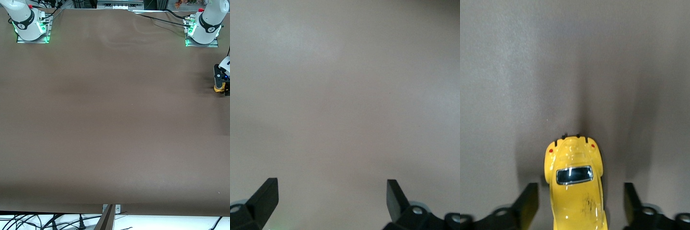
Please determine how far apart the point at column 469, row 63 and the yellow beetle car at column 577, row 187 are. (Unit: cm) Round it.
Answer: 12 centimeters.
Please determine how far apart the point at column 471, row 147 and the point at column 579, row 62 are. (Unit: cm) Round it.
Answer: 11 centimeters.
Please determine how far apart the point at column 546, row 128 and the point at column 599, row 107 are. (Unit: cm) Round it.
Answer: 5 centimeters.
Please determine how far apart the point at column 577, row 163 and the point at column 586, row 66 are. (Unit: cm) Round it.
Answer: 7 centimeters.
